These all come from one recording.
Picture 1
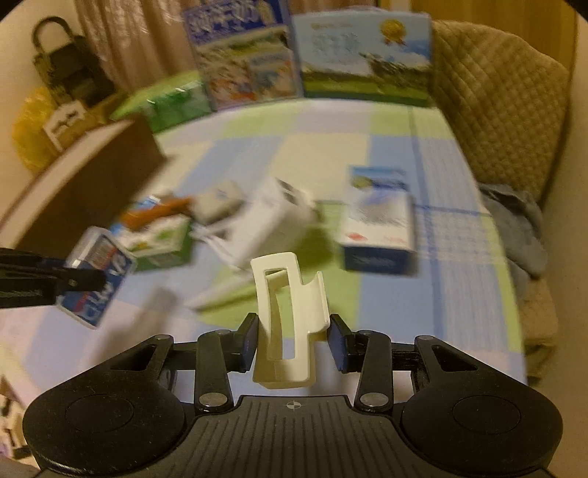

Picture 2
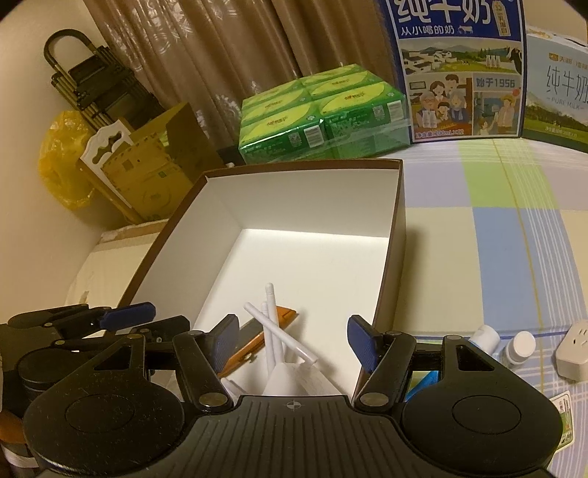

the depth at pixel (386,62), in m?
1.014 m
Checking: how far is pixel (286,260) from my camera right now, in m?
0.356 m
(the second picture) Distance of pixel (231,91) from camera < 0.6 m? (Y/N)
N
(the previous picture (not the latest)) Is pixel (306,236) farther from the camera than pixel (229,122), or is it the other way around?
Pixel (229,122)
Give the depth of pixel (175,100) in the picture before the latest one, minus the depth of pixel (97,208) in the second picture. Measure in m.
-0.686 m
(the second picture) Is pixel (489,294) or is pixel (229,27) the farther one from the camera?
Pixel (229,27)
